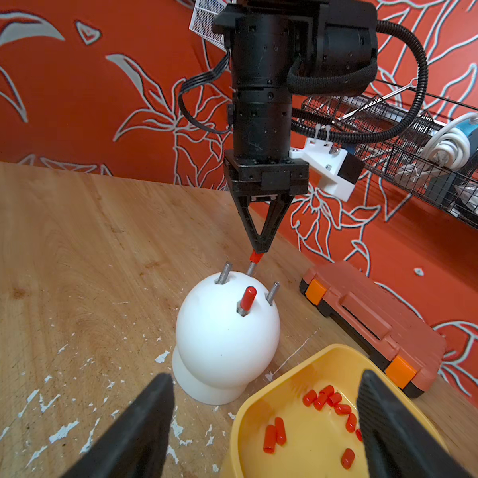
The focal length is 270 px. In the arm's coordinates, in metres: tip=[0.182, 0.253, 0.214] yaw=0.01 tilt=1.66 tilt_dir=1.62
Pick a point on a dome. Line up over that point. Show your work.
Dome: pixel (223, 343)
Spot straight below the gripper: below the picture
Gap right in the picture ≈ 0.003 m
Gap up in the picture ≈ 0.133 m
Picture right, in the arm's axes = (cos(yaw), sin(yaw)) = (cos(0.01), sin(0.01)) = (1.000, 0.010)
Picture up, in the arm's axes = (-sin(yaw), cos(yaw)) = (-0.010, 1.000)
Move = gap right × picture right + gap up × picture up = 0.003 × (1.000, 0.010) + 0.133 × (-0.010, 1.000) = (0.002, 0.133) m
Target = tip + move = (0.182, 0.253) + (0.002, 0.133) = (0.184, 0.386) m
Length of the move = √(0.002² + 0.133²) = 0.133 m
Already lined up (within 0.02 m)? 0.133 ≥ 0.02, so no
